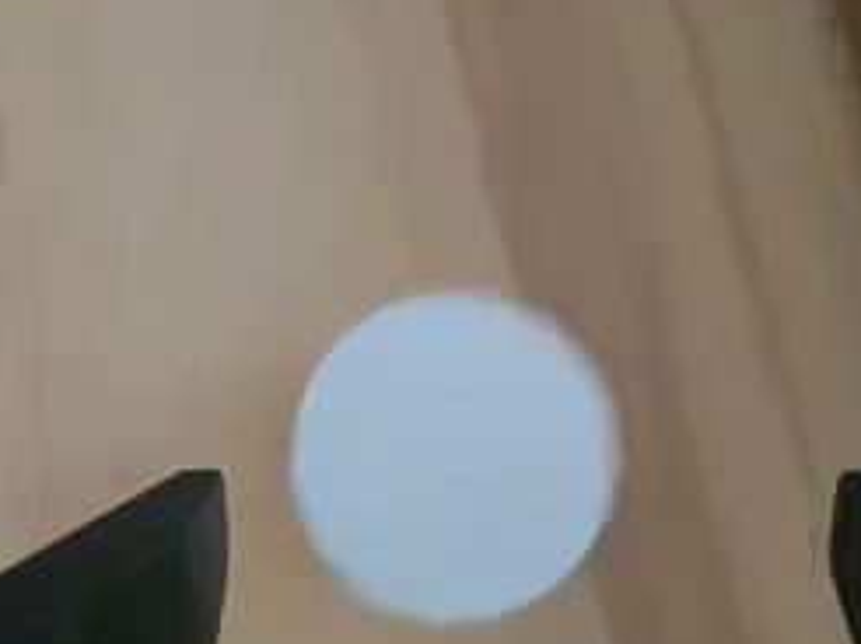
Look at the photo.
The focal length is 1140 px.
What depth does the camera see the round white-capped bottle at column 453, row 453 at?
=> 15 cm.
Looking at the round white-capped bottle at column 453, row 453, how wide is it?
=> 4 cm.
